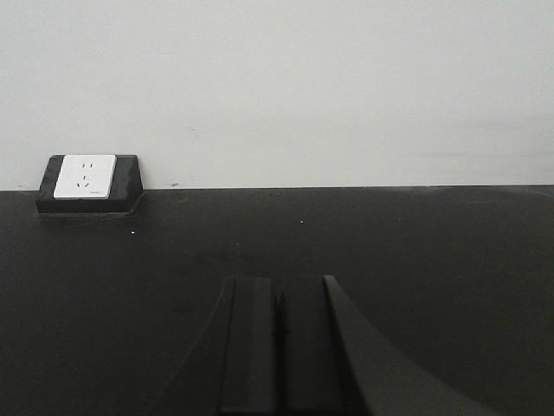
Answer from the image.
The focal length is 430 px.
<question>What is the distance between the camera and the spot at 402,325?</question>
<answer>19 inches</answer>
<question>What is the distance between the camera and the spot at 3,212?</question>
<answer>28 inches</answer>
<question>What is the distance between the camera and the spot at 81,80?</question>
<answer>28 inches</answer>
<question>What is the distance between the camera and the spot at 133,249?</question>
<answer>24 inches</answer>
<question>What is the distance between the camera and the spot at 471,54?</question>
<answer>28 inches</answer>
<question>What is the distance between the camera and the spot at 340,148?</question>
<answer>30 inches</answer>
